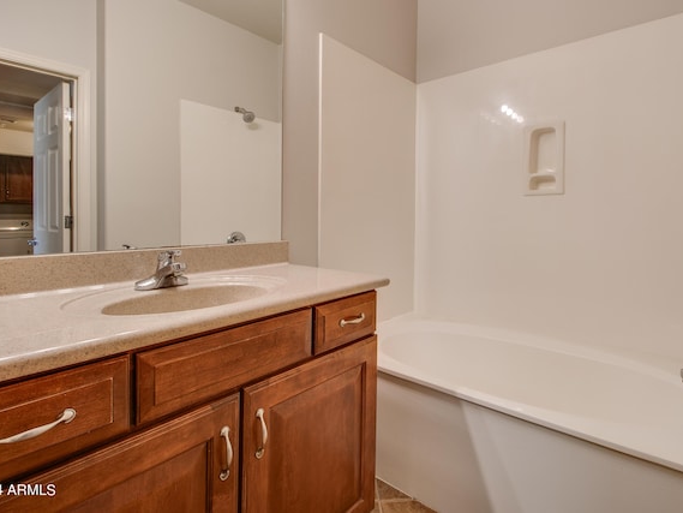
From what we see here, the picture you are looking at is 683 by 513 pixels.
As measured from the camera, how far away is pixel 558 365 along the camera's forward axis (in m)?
1.77

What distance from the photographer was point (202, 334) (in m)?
0.79

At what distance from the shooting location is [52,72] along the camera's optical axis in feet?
3.51

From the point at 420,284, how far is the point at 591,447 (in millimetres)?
1416

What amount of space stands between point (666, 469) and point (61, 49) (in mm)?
1929

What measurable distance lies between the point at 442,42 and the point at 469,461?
7.22ft

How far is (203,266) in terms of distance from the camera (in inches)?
53.9

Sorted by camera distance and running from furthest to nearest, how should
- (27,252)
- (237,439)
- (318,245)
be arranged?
(318,245) > (27,252) > (237,439)

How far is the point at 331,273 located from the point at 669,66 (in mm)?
1667

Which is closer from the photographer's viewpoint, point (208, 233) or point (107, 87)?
point (107, 87)

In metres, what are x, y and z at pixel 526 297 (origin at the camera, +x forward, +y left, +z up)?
(2.03, -0.98, -0.22)

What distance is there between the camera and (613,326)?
1.77 meters

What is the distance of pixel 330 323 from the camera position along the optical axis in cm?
109

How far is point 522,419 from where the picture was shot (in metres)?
1.21

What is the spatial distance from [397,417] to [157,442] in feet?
3.44

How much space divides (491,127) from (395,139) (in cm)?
52

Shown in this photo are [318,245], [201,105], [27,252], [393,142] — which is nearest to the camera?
[27,252]

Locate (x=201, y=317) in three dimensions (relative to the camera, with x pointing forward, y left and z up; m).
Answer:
(0.78, 0.28, -0.12)

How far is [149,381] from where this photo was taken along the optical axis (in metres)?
0.71

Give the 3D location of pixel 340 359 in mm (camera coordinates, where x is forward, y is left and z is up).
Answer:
(1130, 2, -299)

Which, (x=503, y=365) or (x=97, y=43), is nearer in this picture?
(x=97, y=43)

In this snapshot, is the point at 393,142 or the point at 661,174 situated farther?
the point at 393,142

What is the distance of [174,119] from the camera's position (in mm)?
1336
